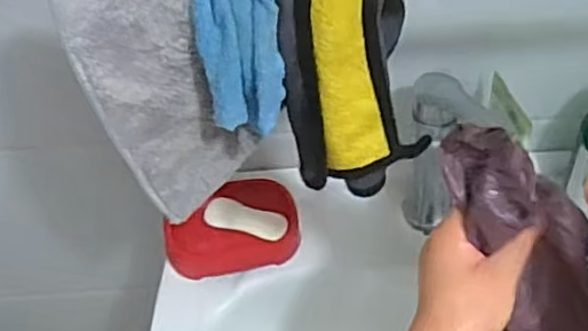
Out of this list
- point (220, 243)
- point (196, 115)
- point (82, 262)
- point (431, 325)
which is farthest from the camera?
point (82, 262)

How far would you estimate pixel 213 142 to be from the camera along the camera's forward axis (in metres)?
0.528

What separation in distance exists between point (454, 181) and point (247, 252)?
1.117 ft

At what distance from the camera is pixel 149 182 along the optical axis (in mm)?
501

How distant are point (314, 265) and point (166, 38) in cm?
37.3

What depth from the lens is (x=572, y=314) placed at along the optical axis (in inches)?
17.76

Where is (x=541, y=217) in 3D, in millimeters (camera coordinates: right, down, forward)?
(158, 33, 438)

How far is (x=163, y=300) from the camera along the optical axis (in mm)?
714

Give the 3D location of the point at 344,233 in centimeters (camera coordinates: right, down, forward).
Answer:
(5.5, 7.2, 75.9)

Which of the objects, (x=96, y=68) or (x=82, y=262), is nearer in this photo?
(x=96, y=68)

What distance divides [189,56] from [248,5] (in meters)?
0.066

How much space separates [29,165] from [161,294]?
3.003ft

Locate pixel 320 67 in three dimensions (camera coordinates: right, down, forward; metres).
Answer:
(0.017, -0.060, 0.440)

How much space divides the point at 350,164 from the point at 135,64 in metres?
0.148

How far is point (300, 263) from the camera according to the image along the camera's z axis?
753 mm

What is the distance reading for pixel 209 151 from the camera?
1.736ft

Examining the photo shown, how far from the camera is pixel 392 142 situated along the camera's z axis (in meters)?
0.480

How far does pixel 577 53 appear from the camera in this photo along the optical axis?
68.3 centimetres

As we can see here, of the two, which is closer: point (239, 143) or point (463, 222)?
point (463, 222)

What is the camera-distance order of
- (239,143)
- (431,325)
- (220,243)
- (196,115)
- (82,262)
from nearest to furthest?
(431,325) → (196,115) → (239,143) → (220,243) → (82,262)

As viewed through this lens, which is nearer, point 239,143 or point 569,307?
point 569,307

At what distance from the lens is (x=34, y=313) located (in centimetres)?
161.5

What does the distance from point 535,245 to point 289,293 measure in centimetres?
36.7
